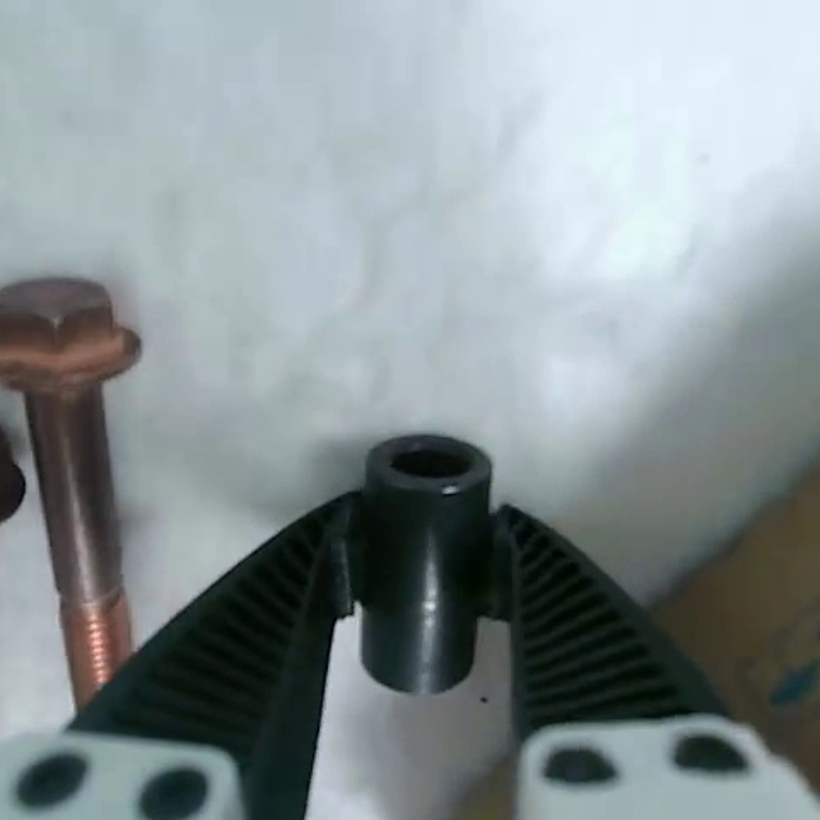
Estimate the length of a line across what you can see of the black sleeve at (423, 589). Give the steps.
Physical size ≈ 4.3 cm
Edges: (413, 436), (431, 692)
Apparent size = √((431 - 413)² + (692 - 436)²) = 257 px
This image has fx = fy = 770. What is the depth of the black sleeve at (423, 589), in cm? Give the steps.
Depth = focal length × physical size / apparent size = 770 × 4.3 / 257 = 12.9 cm
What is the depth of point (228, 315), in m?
0.108
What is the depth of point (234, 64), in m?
0.095
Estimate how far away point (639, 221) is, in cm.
10.4
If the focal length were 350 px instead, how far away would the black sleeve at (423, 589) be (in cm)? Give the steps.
Depth = focal length × physical size / apparent size = 350 × 4.3 / 257 = 5.9 cm
